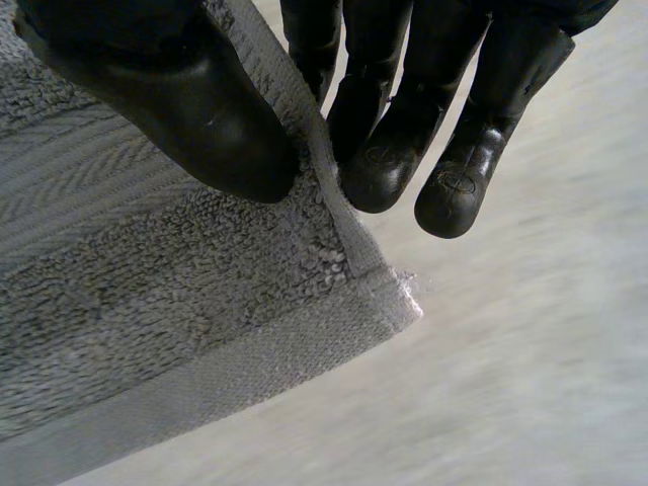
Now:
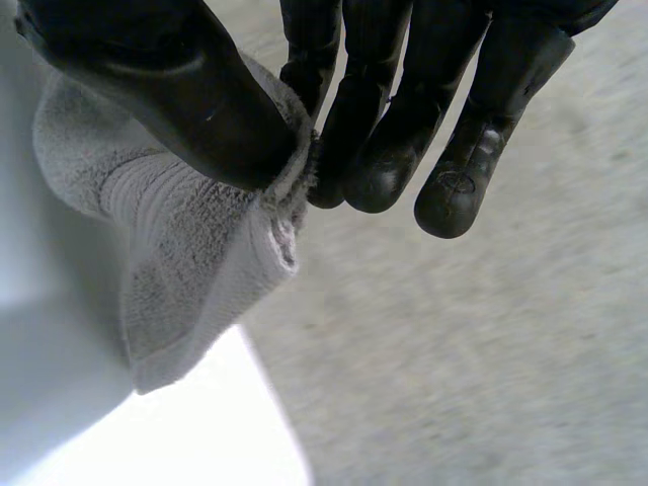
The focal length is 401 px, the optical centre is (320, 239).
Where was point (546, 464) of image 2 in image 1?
out of view
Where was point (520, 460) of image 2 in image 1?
out of view
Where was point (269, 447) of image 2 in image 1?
out of view
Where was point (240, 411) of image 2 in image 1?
out of view
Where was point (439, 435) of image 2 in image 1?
out of view
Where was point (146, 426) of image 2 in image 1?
out of view
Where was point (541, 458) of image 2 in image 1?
out of view
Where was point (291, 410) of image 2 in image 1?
out of view
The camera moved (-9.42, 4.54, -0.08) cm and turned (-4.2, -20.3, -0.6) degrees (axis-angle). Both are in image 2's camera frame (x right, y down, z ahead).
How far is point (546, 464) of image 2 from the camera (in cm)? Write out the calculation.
Match in image 1: out of view, so can't triangulate
Depth by eye: about 57.4 cm
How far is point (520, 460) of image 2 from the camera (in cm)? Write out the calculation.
Match in image 1: out of view, so can't triangulate
Depth by eye: about 58.0 cm
